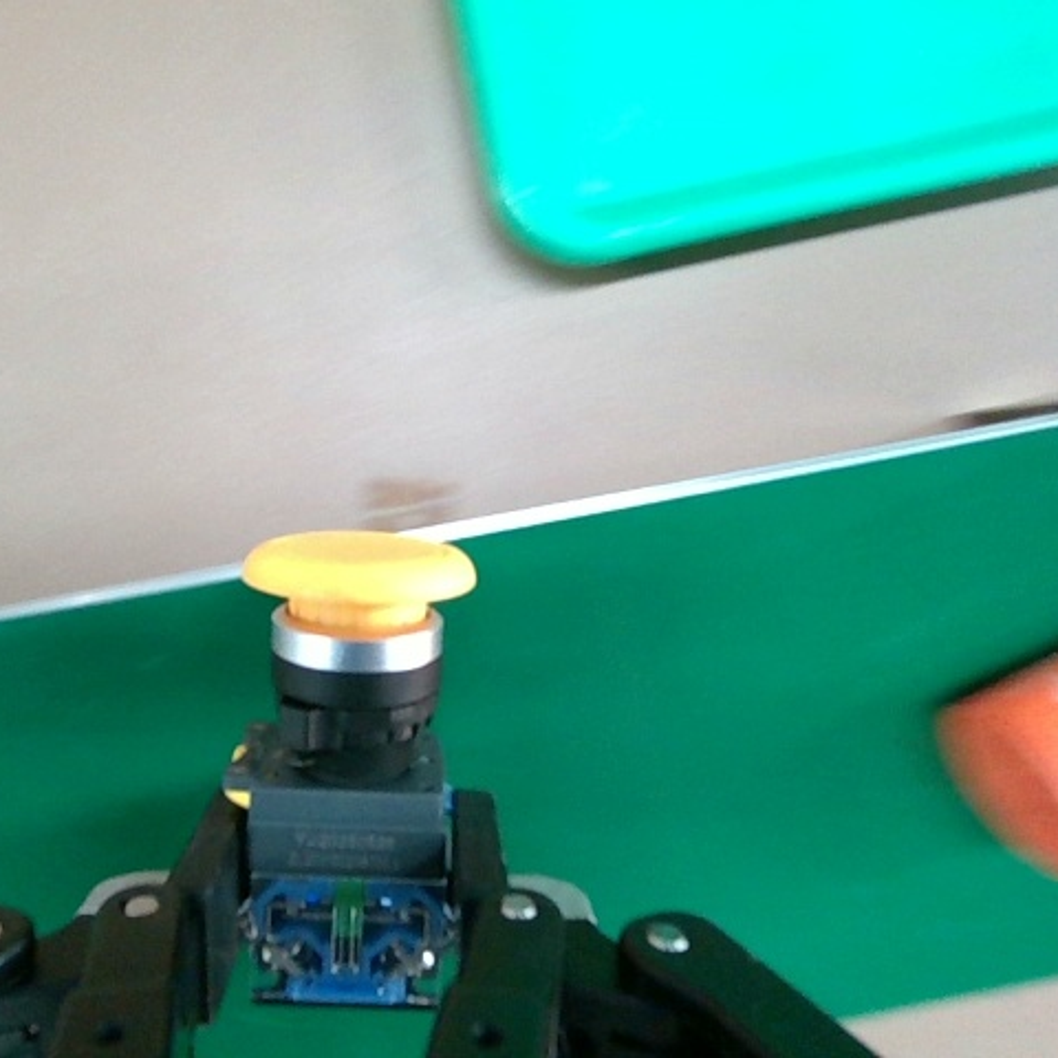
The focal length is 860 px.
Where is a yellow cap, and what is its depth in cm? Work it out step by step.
Location: (355, 583)
Opposite edges: (250, 585), (472, 585)
Size in pixels = 472 - 250 = 222 px
Actual size ≈ 3.8 cm
Distance = focal length * actual size / size in pixels = 860 * 3.8 / 222 = 14.7 cm
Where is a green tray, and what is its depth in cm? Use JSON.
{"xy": [644, 126], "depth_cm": 27.4}
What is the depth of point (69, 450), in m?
0.28
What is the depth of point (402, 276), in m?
0.28
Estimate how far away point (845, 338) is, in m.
0.28
